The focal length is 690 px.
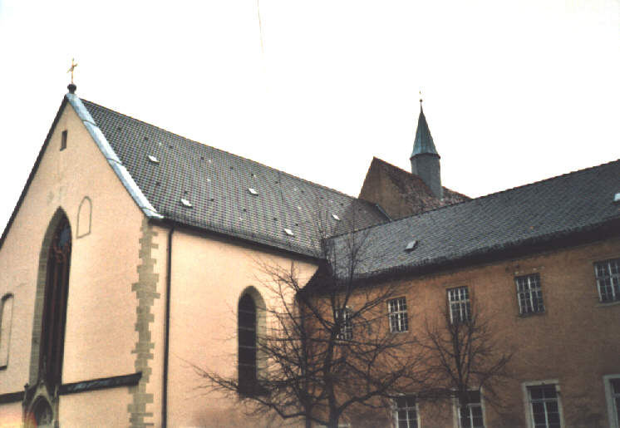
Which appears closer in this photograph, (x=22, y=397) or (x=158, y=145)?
(x=22, y=397)

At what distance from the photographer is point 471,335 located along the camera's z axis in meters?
19.2

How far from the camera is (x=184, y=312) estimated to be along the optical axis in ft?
67.6

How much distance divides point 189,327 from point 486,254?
9.05m

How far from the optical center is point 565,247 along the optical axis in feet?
61.4

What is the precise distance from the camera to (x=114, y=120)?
2550 cm

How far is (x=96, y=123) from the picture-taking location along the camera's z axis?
24.3 meters

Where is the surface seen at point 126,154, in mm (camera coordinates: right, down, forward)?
(-6274, -2020, 23641)

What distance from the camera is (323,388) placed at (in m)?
17.3

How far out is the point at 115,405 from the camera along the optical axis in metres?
18.9

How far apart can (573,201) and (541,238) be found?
2157 mm

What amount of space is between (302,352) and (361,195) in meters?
19.8

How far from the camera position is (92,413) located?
63.4ft

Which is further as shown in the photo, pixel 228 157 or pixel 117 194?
pixel 228 157

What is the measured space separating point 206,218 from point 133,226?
301 cm

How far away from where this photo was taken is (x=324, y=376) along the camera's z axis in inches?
670

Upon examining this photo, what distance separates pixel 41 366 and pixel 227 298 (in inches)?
247

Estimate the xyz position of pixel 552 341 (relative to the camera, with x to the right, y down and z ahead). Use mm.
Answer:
(6414, 3367, 18281)

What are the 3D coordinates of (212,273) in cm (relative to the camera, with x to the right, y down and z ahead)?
(-311, 188, 2202)

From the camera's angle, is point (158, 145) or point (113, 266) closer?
point (113, 266)

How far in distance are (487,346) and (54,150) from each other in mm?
16114
